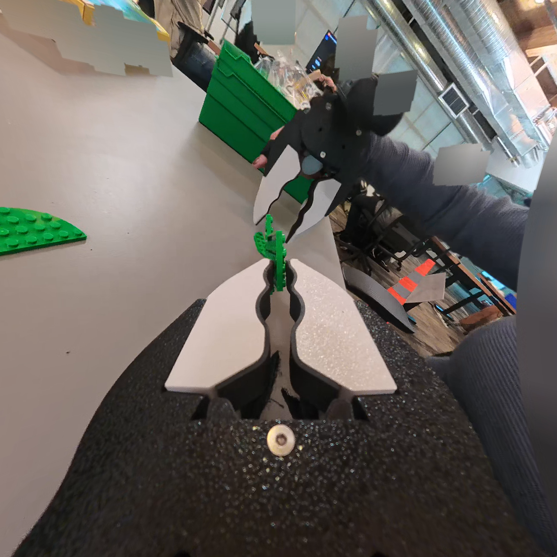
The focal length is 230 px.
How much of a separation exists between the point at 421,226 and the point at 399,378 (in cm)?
40.1

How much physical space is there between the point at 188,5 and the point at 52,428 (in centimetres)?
233.9

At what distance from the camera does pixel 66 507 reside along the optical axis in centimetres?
4.3

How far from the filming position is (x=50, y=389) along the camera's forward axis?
10.8 centimetres

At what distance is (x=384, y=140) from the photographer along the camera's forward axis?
1.045 feet

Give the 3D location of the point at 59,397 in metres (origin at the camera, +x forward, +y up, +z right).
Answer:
(0.108, -0.055, -0.101)

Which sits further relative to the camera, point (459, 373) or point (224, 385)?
point (459, 373)

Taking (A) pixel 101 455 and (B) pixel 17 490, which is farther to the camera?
(B) pixel 17 490

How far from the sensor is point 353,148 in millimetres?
250

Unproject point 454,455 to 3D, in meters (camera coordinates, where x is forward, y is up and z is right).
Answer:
(0.051, -0.039, 0.038)

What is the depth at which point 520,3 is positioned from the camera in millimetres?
3259

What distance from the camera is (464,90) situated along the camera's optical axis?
4.734 metres

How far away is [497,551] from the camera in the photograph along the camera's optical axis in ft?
0.121

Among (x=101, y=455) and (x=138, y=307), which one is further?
(x=138, y=307)

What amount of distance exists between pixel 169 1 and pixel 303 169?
211.3 cm

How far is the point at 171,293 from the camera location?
0.178 metres

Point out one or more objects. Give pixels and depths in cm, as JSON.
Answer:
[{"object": "pale tabletop", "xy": [120, 168], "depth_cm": 23.0}, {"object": "large green curved plate", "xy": [33, 230], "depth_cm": 14.3}, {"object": "green plate assembly", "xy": [272, 250], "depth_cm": 13.7}, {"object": "green crate", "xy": [241, 117], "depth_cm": 43.2}]

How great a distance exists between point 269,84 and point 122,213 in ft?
1.167
